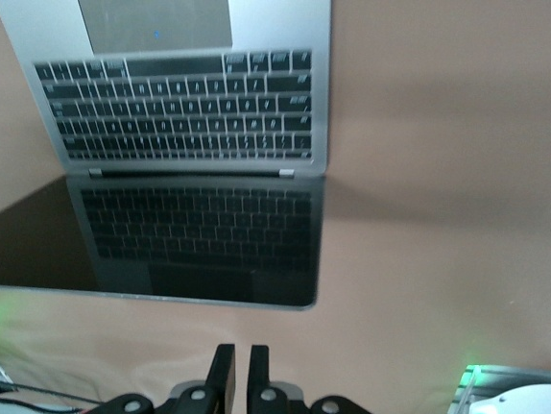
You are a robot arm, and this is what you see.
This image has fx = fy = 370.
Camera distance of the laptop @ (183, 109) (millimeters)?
Depth: 364 millimeters.
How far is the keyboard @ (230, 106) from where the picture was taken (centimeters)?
Estimated at 35.6 centimeters.
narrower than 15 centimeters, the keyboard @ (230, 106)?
yes
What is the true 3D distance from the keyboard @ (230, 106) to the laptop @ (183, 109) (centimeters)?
Straight line: 4.8 centimeters.
